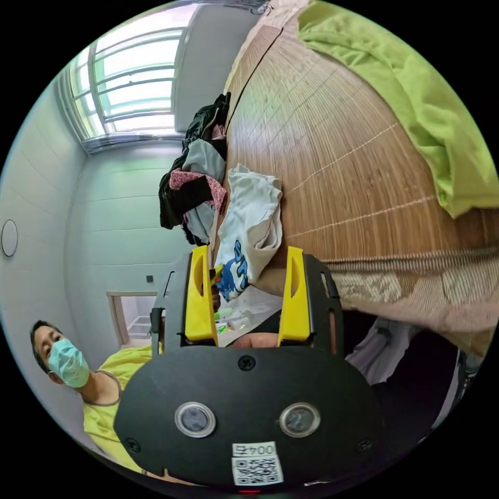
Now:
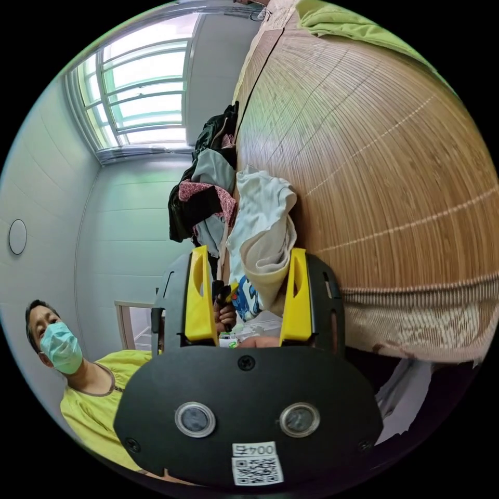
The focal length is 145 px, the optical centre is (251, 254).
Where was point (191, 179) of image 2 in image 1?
[182, 168]
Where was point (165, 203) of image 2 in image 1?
[155, 191]
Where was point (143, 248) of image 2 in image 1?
[132, 237]
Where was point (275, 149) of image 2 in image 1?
[264, 149]
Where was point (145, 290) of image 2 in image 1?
[136, 279]
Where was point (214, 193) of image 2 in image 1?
[205, 182]
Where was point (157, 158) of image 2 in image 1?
[145, 145]
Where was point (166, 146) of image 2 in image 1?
[154, 132]
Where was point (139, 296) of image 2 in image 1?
[130, 285]
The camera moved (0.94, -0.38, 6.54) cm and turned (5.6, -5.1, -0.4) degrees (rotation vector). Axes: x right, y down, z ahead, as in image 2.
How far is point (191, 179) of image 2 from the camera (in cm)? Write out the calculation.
In image 1: (182, 168)
Lens distortion: too large to triangulate
Depth by eye ≈ 83.0 cm
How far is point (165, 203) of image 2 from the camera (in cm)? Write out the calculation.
In image 1: (155, 191)
Lens distortion: too large to triangulate
Depth by eye ≈ 224.1 cm
